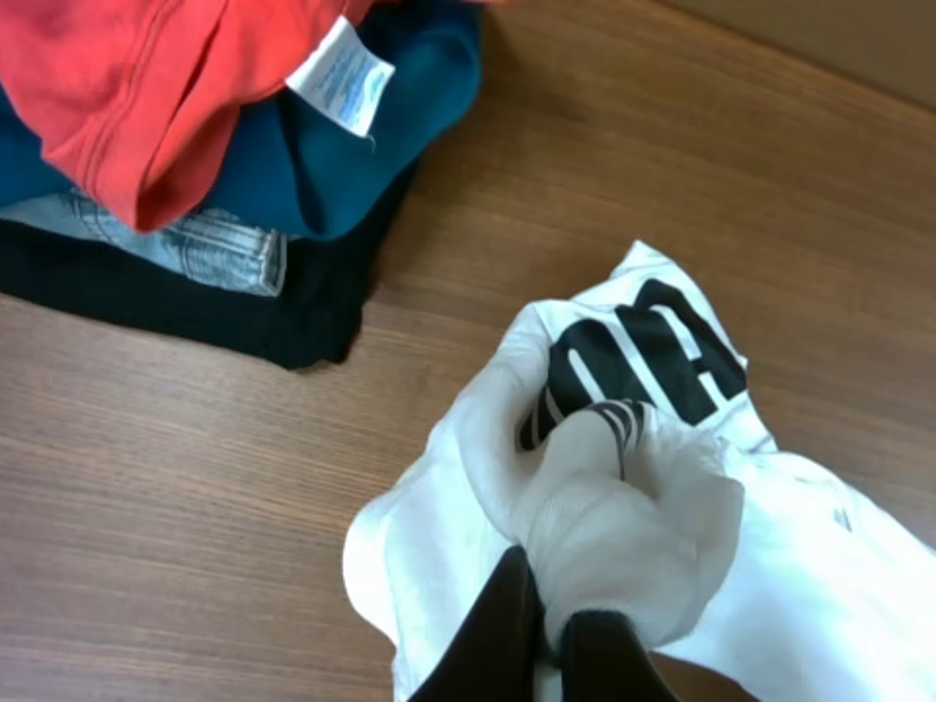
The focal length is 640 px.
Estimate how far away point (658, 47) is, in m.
0.419
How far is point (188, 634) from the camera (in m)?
0.318
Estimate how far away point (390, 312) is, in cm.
36.1
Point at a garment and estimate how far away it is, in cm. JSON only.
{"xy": [77, 275], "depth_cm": 30.5}
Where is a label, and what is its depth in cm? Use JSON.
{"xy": [342, 78], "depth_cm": 25.7}
